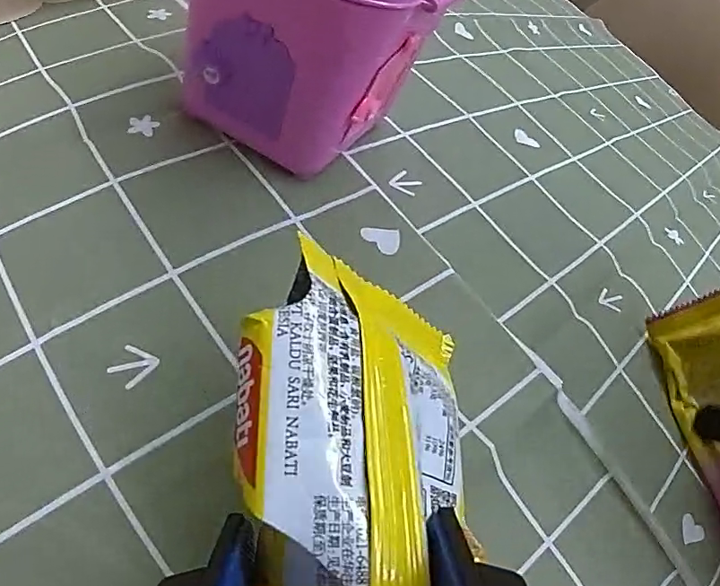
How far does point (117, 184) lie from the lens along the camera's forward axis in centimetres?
18.7

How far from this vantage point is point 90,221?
17.5cm

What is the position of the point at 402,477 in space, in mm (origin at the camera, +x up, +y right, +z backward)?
(-35, 8, -100)

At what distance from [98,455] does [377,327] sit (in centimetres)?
8.4

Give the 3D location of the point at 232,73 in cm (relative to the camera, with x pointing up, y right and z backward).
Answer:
(8.1, -4.4, -18.5)

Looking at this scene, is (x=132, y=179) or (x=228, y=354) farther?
(x=132, y=179)

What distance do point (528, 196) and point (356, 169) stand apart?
0.288ft

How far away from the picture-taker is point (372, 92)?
191 mm

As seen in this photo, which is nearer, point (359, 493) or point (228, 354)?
point (359, 493)

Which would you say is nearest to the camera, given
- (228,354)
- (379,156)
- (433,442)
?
(433,442)

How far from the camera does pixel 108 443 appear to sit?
0.446 ft

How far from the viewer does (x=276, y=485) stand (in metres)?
0.097

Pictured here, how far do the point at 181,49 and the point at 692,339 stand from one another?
0.901ft

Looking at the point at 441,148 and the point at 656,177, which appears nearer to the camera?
the point at 441,148

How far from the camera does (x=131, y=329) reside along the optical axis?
158mm

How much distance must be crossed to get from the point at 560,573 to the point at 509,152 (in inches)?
8.01

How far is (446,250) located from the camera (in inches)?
8.52

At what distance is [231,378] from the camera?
0.159 m

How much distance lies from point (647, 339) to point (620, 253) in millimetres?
50

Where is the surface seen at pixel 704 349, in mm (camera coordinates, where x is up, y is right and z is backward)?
(-18, 155, -212)

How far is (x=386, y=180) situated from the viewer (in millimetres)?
229

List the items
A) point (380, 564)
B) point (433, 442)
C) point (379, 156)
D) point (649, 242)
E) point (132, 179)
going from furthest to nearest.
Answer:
point (649, 242) > point (379, 156) > point (132, 179) > point (433, 442) > point (380, 564)

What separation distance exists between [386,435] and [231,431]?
6.3 cm
